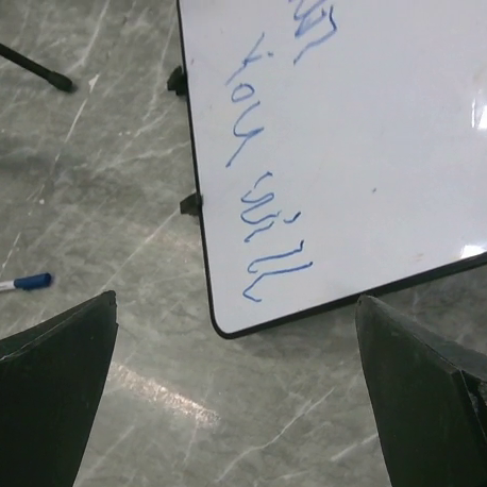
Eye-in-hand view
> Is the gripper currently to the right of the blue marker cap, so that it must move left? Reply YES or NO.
YES
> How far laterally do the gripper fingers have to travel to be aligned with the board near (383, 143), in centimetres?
right by 8.6
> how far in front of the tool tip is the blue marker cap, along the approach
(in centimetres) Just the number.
18.2
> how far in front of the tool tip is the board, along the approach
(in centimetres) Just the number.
13.4
